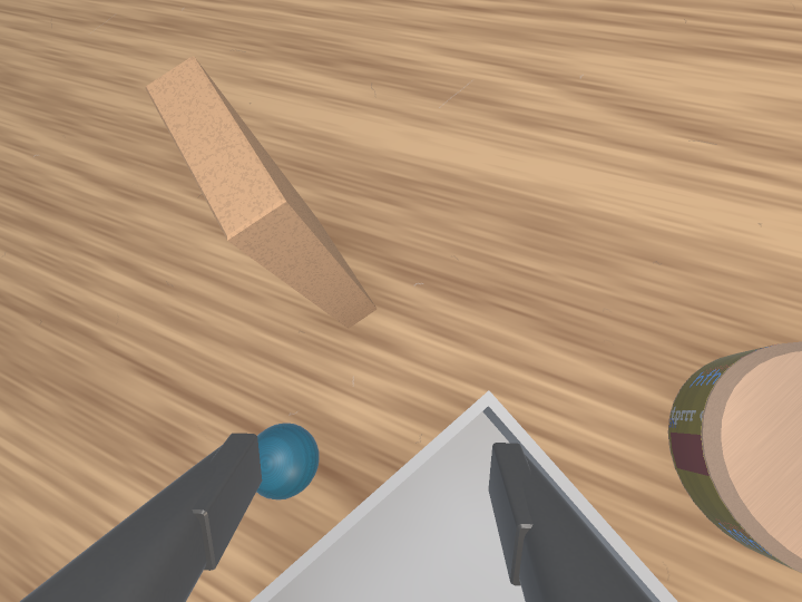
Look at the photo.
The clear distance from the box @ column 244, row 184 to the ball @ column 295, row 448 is 55 mm.
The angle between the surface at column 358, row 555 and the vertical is 90 degrees.
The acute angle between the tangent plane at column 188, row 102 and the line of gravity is 90 degrees.
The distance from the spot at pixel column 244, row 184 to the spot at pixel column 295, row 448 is 119 mm.
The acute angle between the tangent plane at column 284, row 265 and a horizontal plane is 90 degrees.
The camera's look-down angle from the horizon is 71 degrees.
